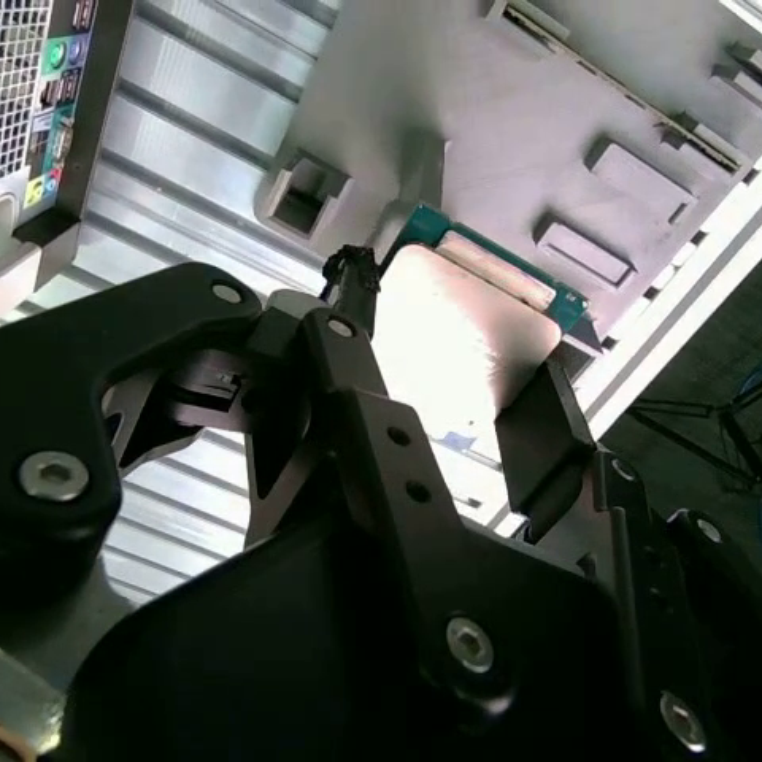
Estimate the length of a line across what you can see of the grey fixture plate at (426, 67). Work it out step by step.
True size: about 22.3 cm
Edge pixels: (315, 69), (728, 189)
Size in pixels = sqrt((728 - 315)^2 + (189 - 69)^2) = 430 px
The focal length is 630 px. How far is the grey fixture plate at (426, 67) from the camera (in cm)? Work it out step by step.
Distance = focal length * true size / size in pixels = 630 * 22.3 / 430 = 32.7 cm
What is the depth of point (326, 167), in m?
0.331
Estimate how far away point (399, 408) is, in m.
0.095
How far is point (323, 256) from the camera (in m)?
0.371
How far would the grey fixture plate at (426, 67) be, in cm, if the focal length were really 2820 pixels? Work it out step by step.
Distance = focal length * true size / size in pixels = 2820 * 22.3 / 430 = 146.2 cm
